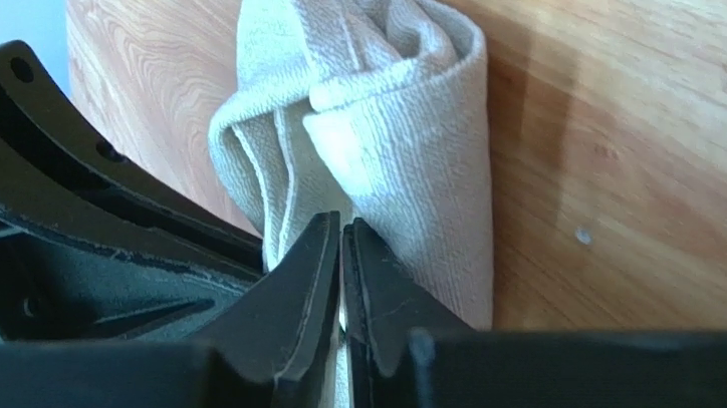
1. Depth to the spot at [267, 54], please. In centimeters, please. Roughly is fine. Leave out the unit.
14
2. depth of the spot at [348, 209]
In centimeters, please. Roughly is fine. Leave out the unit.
14
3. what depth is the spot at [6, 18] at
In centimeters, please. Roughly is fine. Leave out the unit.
59
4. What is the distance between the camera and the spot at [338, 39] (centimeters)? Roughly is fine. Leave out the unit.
13
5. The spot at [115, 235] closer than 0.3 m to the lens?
Yes.
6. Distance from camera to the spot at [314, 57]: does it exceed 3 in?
Yes.
